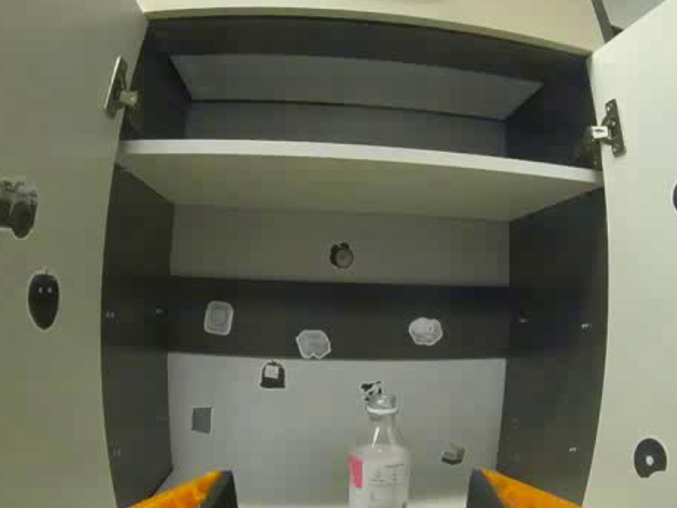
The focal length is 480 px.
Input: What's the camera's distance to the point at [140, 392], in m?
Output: about 0.491 metres
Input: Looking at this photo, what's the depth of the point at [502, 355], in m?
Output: about 0.652 metres
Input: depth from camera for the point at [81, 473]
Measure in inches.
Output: about 11.6 inches
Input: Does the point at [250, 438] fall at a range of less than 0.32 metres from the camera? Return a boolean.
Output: false
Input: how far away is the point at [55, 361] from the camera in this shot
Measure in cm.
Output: about 28.1 centimetres
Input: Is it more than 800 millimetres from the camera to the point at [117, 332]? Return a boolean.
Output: false
